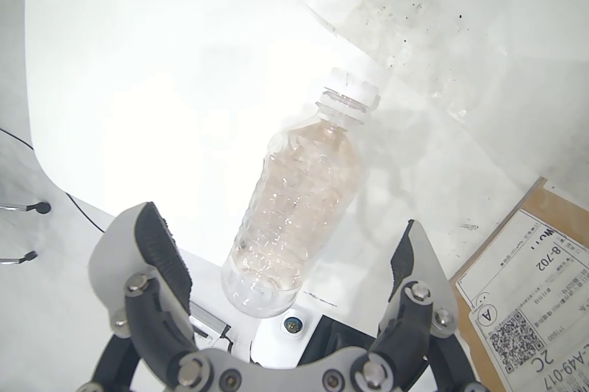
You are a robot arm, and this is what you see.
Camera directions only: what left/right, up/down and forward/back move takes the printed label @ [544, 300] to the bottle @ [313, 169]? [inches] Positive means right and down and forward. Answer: [-4.9, -3.0, 1.2]
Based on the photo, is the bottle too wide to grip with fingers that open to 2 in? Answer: yes
